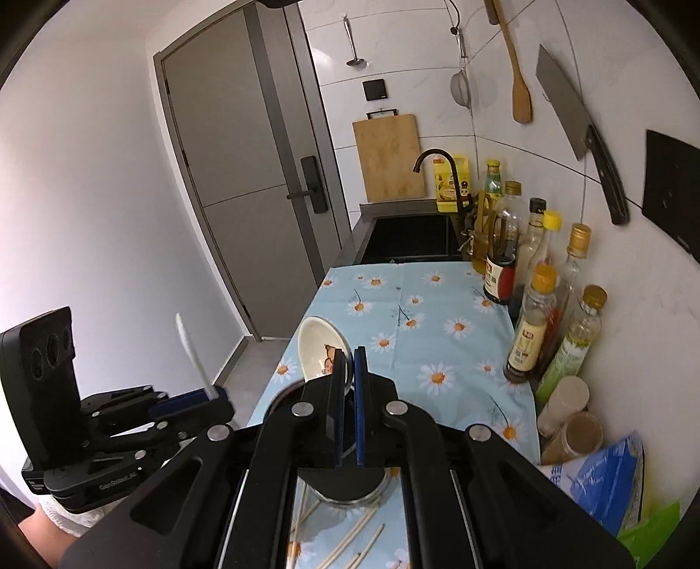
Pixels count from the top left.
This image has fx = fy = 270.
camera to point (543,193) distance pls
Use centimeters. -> ~39.2 centimeters.
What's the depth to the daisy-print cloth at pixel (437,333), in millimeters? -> ~501 millimeters.
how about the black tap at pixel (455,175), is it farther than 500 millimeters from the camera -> Yes.
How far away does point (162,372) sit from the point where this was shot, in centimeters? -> ~121.1 centimeters.
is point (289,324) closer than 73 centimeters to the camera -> No.
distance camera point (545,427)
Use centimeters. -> ~25.8 centimeters.
